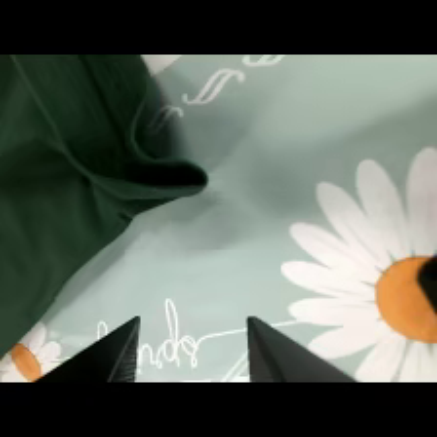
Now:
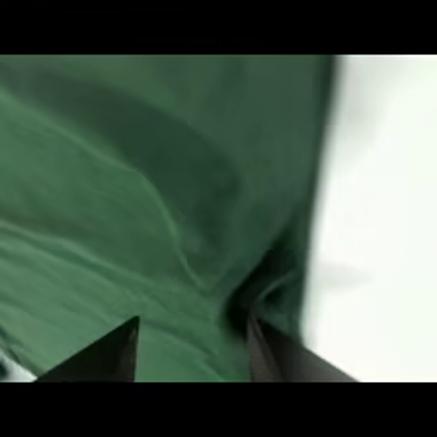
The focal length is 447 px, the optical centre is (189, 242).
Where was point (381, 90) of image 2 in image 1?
out of view
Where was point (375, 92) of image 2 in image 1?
out of view
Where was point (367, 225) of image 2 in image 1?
out of view
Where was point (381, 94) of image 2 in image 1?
out of view
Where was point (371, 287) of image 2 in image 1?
out of view
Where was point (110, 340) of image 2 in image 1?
on the gripper
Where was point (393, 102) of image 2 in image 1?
out of view
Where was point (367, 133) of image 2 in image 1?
out of view
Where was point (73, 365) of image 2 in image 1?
on the gripper
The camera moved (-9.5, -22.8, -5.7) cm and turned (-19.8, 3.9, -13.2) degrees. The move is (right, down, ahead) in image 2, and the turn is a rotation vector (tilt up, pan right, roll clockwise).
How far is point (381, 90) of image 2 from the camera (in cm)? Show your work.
Same point in image 1: out of view, so can't triangulate
Estimated depth ≈ 16.4 cm
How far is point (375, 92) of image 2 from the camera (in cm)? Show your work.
Same point in image 1: out of view, so can't triangulate
Estimated depth ≈ 16.5 cm
